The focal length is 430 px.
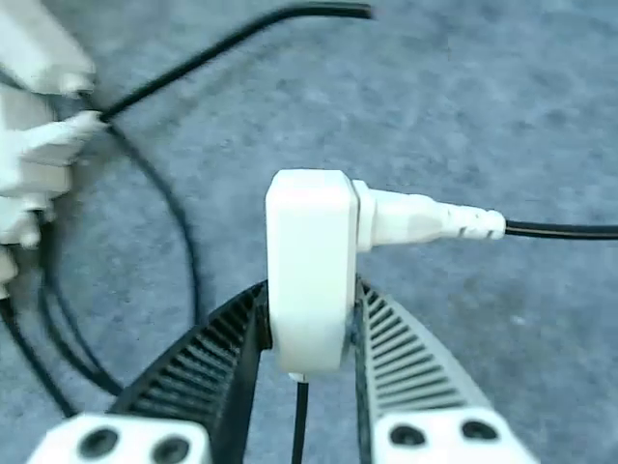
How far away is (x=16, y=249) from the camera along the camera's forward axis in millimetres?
233

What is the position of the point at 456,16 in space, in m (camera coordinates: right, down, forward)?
(0.051, -0.073, 0.149)

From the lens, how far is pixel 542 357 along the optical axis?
5.94 inches

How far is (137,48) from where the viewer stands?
0.195 m

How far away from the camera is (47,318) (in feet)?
0.756

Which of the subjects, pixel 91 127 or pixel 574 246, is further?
pixel 91 127

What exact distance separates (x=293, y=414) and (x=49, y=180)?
15.1cm

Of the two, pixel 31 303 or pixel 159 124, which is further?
pixel 31 303

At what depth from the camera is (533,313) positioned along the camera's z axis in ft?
0.494

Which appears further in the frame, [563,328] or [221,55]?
[221,55]

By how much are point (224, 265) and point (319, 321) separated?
3.38 inches

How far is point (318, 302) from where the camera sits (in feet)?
0.367

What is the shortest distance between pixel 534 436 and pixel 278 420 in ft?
0.324

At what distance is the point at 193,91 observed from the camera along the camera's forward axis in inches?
7.38

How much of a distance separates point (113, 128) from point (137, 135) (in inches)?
0.44

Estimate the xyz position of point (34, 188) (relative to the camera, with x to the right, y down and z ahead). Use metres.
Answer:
(-0.122, -0.020, 0.196)

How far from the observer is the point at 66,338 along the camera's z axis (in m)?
0.227
